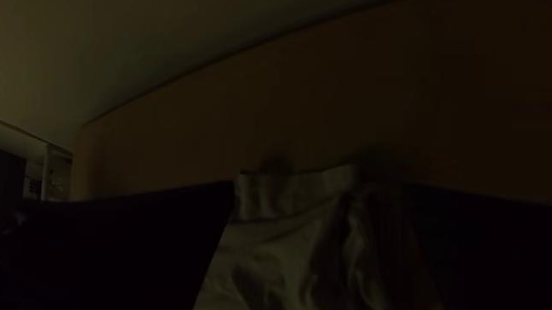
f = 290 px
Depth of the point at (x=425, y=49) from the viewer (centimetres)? 31.6 cm from the camera.
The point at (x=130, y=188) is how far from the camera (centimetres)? Roughly 55.6 cm from the viewpoint.
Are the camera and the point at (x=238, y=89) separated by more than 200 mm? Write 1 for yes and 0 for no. 1
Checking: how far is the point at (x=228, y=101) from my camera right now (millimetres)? 461 mm from the camera.
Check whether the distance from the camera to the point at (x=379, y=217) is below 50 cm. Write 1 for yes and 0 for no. 1
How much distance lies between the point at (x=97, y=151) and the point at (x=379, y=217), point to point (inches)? I get 27.8 in.
